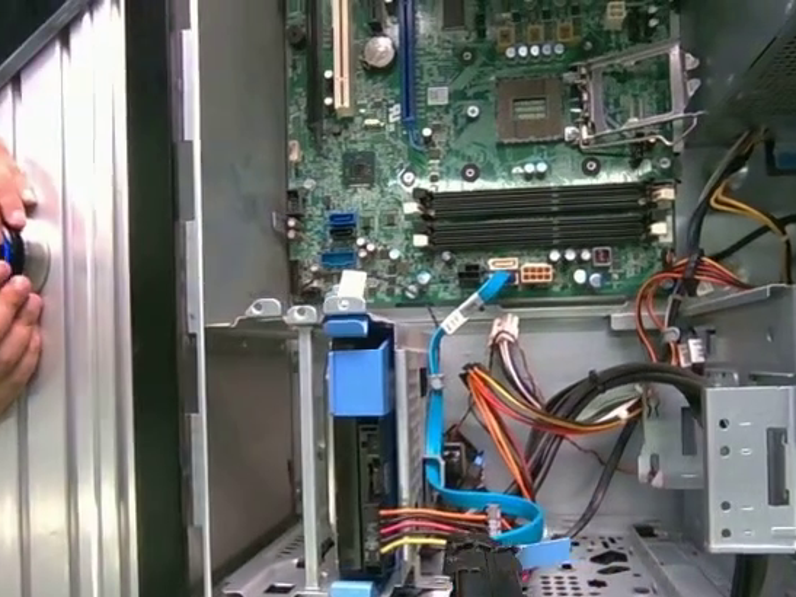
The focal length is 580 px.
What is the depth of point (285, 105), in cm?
38.8
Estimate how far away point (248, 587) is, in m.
0.25
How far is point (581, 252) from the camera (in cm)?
35.2
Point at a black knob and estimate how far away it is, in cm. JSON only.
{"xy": [9, 251], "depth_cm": 40.0}
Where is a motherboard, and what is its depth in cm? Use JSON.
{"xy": [475, 139], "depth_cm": 36.9}
